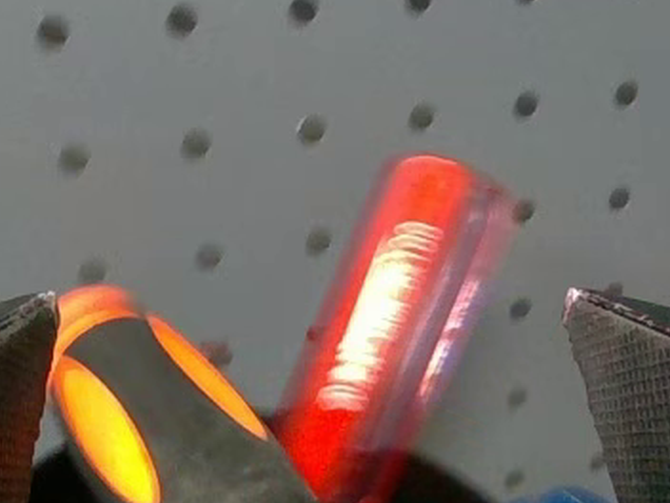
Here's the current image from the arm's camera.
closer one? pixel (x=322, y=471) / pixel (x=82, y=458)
pixel (x=82, y=458)
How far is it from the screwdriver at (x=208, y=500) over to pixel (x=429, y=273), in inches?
2.2
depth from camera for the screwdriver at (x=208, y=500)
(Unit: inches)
4.1
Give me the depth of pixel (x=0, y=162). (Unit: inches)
6.2
